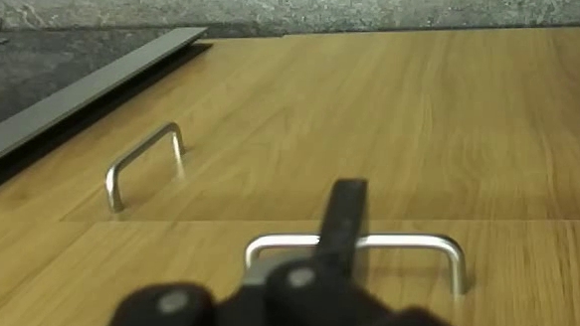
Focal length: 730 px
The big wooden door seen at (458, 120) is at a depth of 61 cm.
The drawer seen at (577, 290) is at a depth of 33 cm.
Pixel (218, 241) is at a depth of 43 cm.
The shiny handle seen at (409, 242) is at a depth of 34 cm.
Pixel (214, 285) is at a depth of 38 cm.
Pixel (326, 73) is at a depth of 79 cm.
